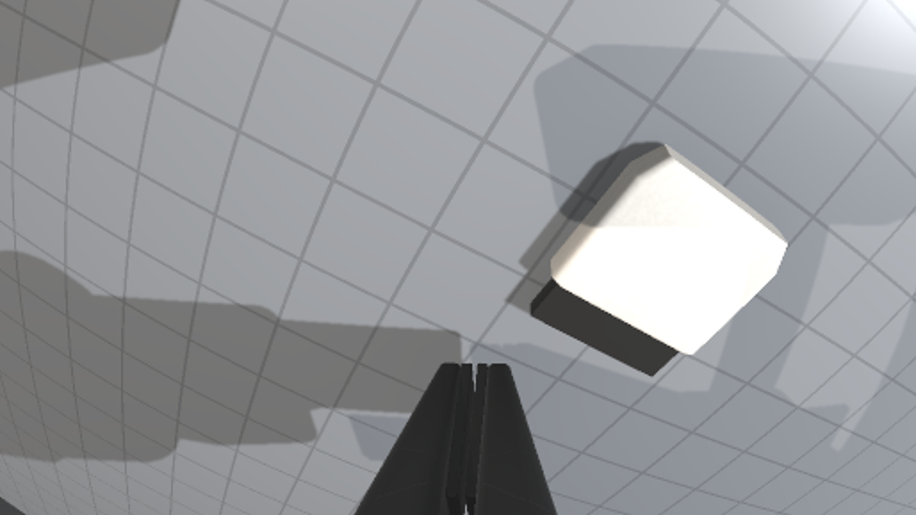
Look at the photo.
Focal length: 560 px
fingertip plane to the surface at <868, 241> (centimetres) = 0.9
fingertip distance (the plug) (centimetres) = 4.2
hand lateral shift for the surface at <312, 111> (centimetres) = left 2.7
lateral gap from the jaws to the surface at <868, 241> (centimetres) = right 8.2
the surface at <312, 111> z distance from camera (centimetres) = 9.0
